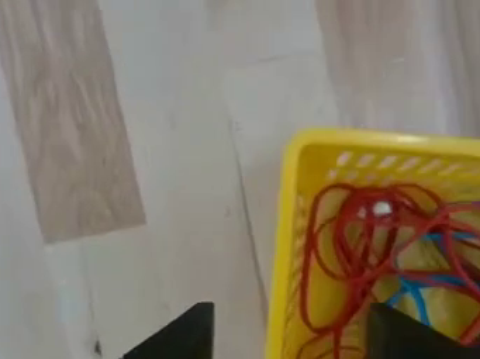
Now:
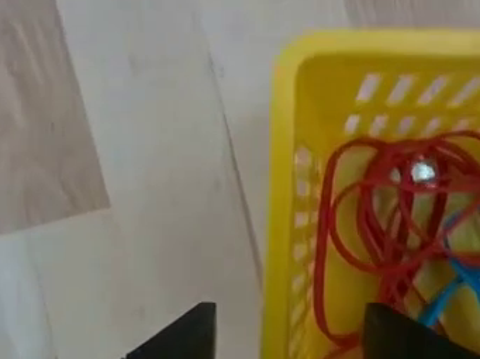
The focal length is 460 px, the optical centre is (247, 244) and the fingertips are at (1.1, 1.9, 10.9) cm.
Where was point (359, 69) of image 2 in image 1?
[339, 149]
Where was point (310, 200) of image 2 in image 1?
[301, 229]
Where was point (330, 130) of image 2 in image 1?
[316, 179]
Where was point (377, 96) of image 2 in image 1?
[350, 162]
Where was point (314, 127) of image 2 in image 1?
[306, 179]
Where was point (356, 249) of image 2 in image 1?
[332, 264]
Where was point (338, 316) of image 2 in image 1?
[316, 312]
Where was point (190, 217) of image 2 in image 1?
[206, 234]
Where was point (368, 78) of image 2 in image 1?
[344, 153]
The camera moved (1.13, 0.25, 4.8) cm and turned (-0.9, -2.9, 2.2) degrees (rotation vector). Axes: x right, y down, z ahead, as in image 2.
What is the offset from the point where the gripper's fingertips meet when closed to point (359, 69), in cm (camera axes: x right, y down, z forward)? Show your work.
Same point in image 1: (339, 149)
Lens distortion: small
With the camera's turn undone = (339, 149) rotated by (0.9, 2.9, -2.2) degrees = (360, 136)
Parallax in y = 136 - 69 = 67 px
Pixels from centre = 136 - 244 = -108 px
Depth = (focal length · move down - pixels from centre · move ahead) / parallax = (460 · 0.25 - (-108) · 4.8) / 67 = (115 - (-518.4)) / 67 = 633.4 / 67 = 9.5 cm
Right of the camera = (x - centre x) · depth / focal length = (359 - 247) · 9.5 / 460 = 2.3 cm
Down from the camera = (y - centre y) · depth / focal length = (69 - 244) · 9.5 / 460 = -3.6 cm
Offset = (right, down, depth) - fingertips = (2.3, -3.6, 9.5) - (1.1, 1.9, 10.9) = (1.2, -5.5, -1.4) cm
Would closing now pinch that exact spot? no
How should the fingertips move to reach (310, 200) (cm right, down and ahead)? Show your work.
Same point in image 1: (301, 229)
Lens distortion: small
With the camera's turn undone = (301, 229) rotated by (0.9, 2.9, -2.2) degrees = (324, 219)
Parallax in y = 219 - 200 = 19 px
Pixels from centre = 219 - 244 = -25 px
Depth = (focal length · move down - pixels from centre · move ahead) / parallax = (460 · 0.25 - (-25) · 4.8) / 19 = (115 - (-120)) / 19 = 235 / 19 = 12.4 cm
Right of the camera = (x - centre x) · depth / focal length = (310 - 247) · 12.4 / 460 = 1.7 cm
Down from the camera = (y - centre y) · depth / focal length = (200 - 244) · 12.4 / 460 = -1.2 cm
Offset = (right, down, depth) - fingertips = (1.7, -1.2, 12.4) - (1.1, 1.9, 10.9) = (0.6, -3.1, 1.5) cm
Would closing now pinch that exact spot? no
